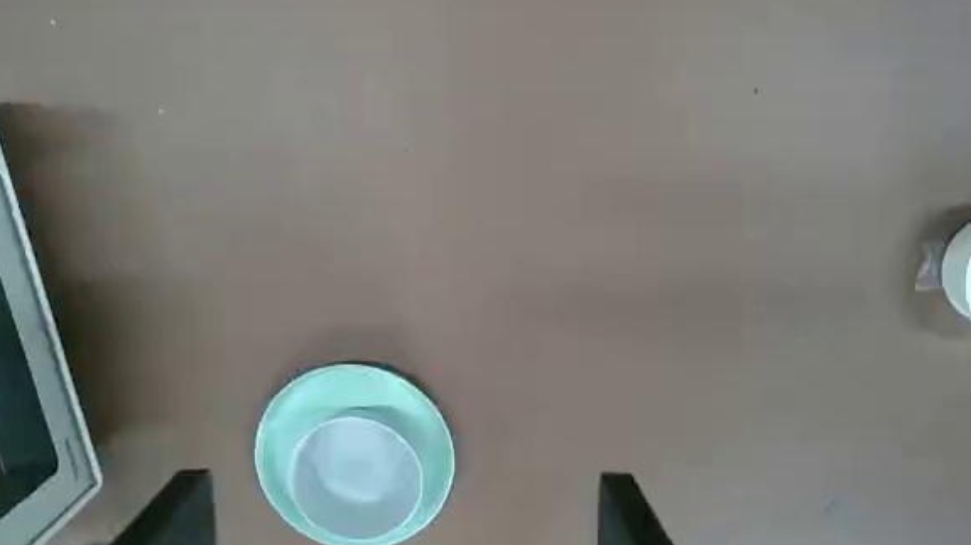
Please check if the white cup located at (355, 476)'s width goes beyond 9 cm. Yes
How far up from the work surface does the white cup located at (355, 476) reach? 1.9 cm
